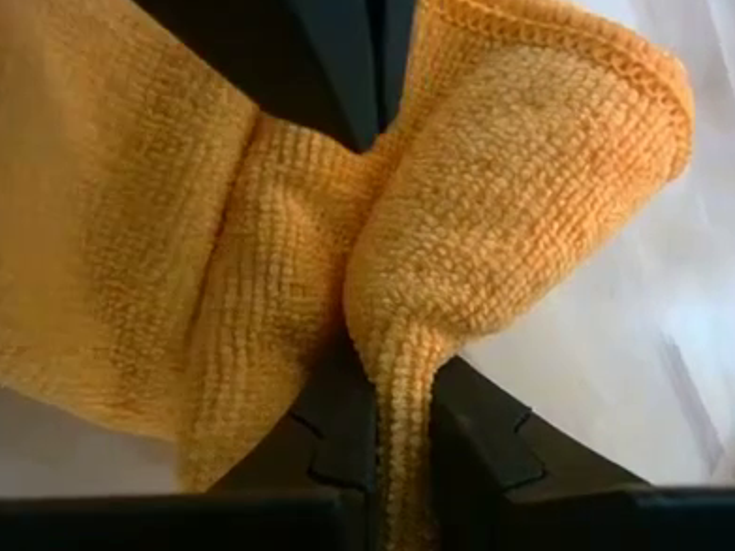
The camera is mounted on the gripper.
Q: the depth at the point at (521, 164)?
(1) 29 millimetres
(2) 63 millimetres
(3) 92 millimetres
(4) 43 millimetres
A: 3
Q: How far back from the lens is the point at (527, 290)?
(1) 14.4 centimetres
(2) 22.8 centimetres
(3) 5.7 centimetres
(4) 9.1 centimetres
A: 4
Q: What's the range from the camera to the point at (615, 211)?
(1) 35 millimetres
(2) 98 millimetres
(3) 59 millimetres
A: 2
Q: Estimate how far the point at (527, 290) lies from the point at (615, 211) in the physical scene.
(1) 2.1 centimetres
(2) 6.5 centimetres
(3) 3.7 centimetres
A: 1
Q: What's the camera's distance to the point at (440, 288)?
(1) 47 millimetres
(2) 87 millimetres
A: 2
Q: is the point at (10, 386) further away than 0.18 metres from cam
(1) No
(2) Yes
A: 1
